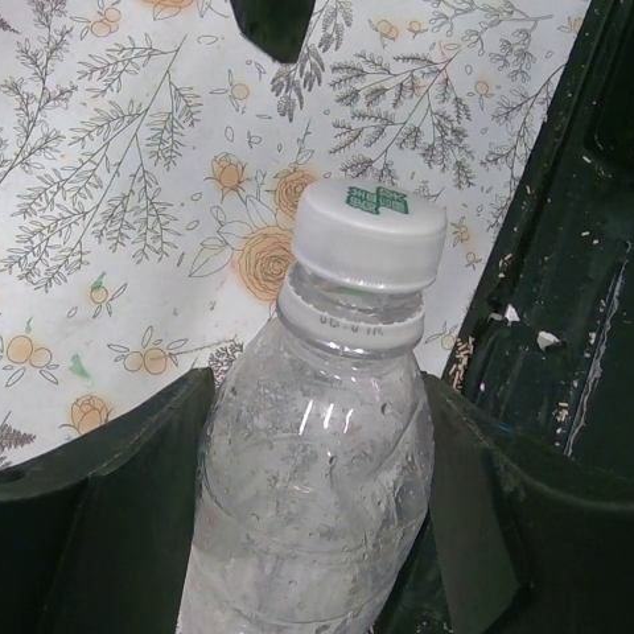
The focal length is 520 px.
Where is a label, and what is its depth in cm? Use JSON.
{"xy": [361, 198], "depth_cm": 9.9}
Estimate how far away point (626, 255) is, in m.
0.326
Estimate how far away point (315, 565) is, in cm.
11.2
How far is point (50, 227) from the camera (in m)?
0.249
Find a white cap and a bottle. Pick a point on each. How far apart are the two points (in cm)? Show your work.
White cap: pixel (373, 237), depth ≈ 9.1 cm
Bottle: pixel (317, 468), depth ≈ 10.7 cm
Gap across the image ≈ 4.6 cm
Depth gap = 10.7 - 9.1 = 1.6 cm
Distance = √(gap across the image² + depth gap²) = √(4.6² + 1.6²) = 4.9 cm
